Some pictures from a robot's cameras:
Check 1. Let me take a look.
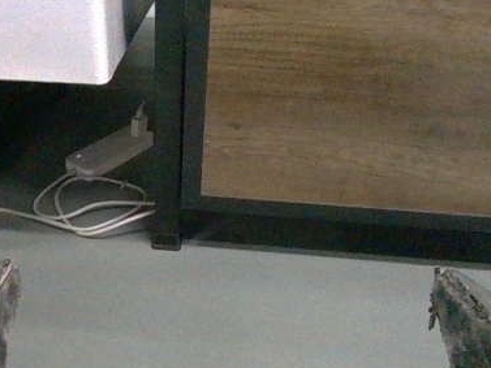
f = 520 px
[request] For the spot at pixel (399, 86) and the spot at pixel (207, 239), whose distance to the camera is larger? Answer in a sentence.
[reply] That would be the spot at pixel (207, 239).
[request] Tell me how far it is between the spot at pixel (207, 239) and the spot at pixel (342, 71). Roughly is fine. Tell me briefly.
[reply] Around 35 cm, point to point.
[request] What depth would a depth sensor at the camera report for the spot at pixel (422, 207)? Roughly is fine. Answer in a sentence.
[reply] I'd estimate 84 cm.
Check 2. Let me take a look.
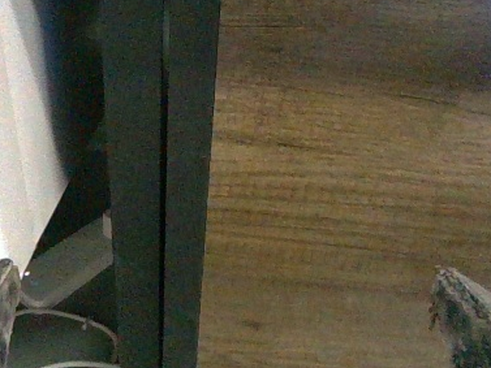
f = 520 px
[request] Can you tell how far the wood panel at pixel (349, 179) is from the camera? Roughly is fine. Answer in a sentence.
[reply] The depth is 39 cm.
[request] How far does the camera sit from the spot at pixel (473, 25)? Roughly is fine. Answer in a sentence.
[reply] Its depth is about 33 cm.
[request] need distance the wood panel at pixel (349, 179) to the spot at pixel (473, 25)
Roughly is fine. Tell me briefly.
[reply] approx 13 cm
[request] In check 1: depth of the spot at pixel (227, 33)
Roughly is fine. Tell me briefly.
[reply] Maybe 69 cm.
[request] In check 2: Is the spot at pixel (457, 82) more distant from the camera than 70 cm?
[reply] no
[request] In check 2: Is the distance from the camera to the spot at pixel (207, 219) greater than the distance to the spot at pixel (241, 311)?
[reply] no
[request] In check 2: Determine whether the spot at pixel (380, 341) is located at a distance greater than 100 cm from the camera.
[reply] no
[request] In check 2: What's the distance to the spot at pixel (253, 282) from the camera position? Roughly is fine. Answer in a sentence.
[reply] Its depth is about 44 cm.
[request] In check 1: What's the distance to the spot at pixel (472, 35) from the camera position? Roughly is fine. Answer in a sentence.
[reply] It's roughly 70 cm from the lens.
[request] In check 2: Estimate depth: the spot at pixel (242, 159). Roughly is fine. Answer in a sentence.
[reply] It's about 38 cm away.
